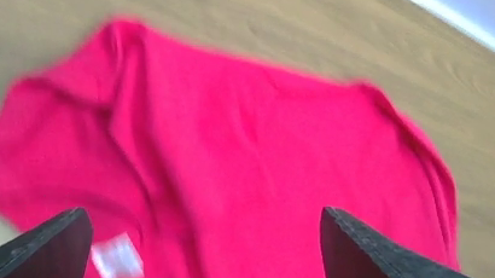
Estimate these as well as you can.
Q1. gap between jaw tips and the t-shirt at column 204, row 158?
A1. approx. 0.233 meters

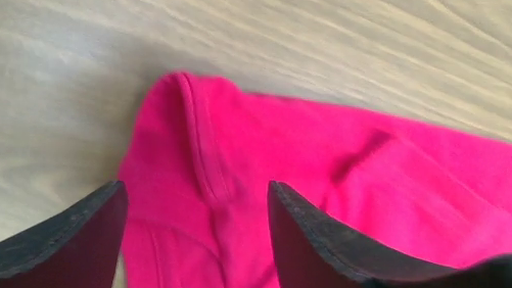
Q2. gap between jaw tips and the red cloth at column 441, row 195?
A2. approx. 0.158 meters

